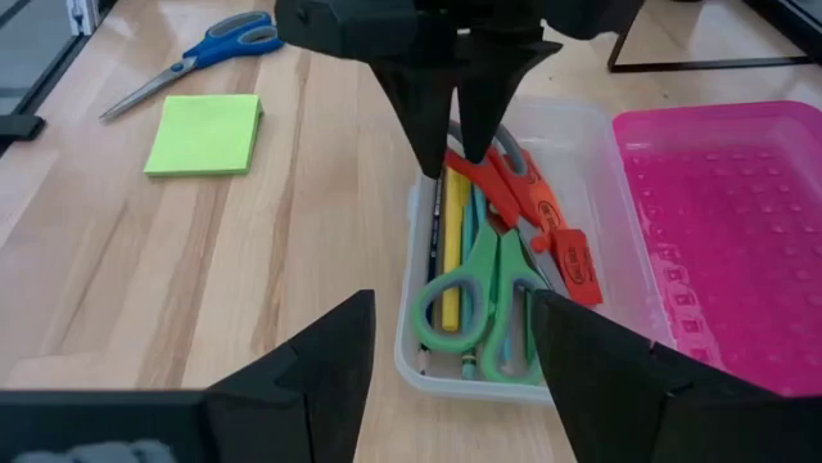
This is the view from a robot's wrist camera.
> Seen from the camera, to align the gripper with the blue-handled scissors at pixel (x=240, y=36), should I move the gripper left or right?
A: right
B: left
B: left
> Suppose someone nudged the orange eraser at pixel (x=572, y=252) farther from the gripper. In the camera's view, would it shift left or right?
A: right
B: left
A: right
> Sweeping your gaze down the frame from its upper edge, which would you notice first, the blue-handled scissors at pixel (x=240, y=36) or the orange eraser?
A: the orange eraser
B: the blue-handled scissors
B: the blue-handled scissors
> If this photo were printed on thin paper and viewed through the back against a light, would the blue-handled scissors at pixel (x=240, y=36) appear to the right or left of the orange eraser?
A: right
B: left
A: right
